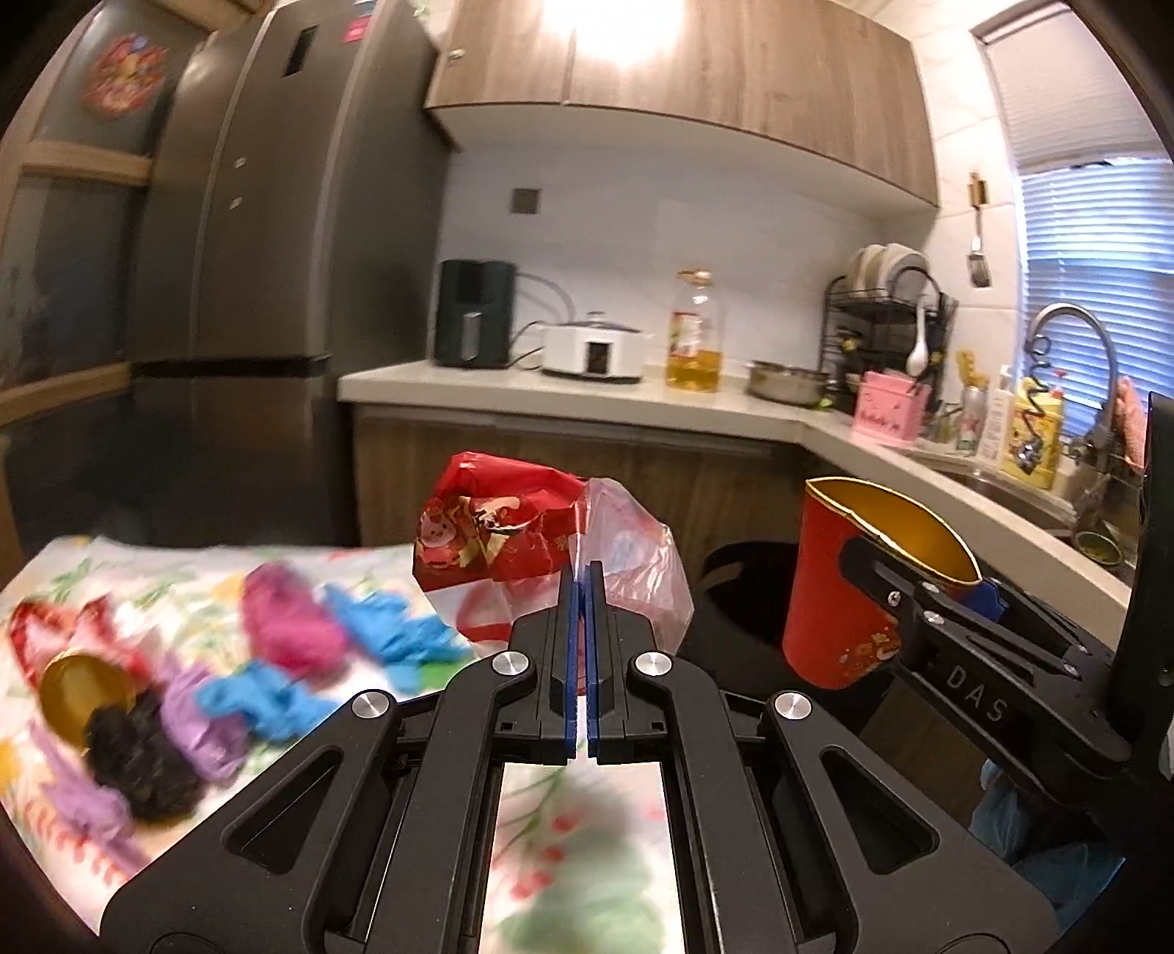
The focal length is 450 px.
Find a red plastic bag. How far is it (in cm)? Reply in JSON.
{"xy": [503, 525], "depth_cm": 14.0}
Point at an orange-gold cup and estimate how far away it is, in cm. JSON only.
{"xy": [837, 637], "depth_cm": 16.7}
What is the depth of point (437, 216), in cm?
120.6
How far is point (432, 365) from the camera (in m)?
1.188
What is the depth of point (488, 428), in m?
0.883
